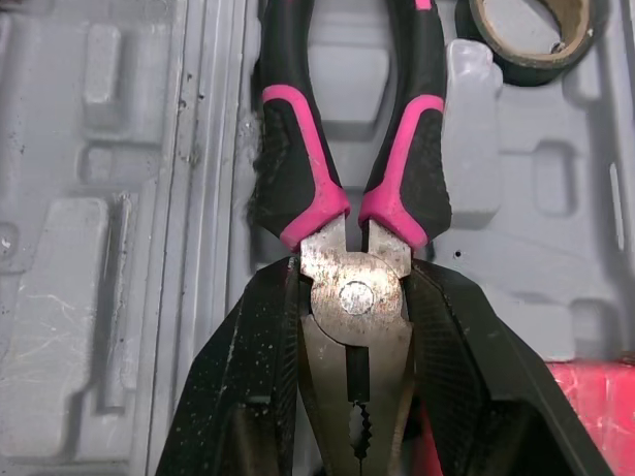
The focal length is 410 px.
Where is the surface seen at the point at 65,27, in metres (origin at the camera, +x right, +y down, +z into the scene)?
(-0.076, -0.064, 0.121)

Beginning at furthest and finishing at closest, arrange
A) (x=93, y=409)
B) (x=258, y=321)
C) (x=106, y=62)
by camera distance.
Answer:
(x=106, y=62), (x=93, y=409), (x=258, y=321)

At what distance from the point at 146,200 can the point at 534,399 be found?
94mm

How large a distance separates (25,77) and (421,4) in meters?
0.117

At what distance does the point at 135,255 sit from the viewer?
0.331 ft

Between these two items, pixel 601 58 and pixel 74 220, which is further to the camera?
pixel 601 58

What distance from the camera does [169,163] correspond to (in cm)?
10.3

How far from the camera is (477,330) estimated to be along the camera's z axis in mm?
67

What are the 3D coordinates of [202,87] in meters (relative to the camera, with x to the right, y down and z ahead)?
(-0.030, -0.040, 0.107)

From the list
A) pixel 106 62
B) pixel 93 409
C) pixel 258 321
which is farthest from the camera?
pixel 106 62

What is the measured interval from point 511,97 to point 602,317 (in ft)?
0.231

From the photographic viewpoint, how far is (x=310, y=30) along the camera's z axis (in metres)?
0.126

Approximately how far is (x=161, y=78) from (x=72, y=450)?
10.0cm

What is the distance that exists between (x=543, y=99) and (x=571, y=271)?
54 millimetres

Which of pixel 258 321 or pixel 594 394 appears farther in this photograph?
pixel 594 394

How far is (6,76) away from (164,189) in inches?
2.43

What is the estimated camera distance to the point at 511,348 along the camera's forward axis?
2.53 inches

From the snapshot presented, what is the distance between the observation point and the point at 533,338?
0.105 meters

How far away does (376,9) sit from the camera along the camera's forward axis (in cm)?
12.9

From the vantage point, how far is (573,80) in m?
0.126

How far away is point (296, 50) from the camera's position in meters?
0.112

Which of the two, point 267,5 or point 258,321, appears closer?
point 258,321

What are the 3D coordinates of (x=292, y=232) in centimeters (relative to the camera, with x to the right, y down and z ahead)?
(-0.6, -0.1, 9.4)
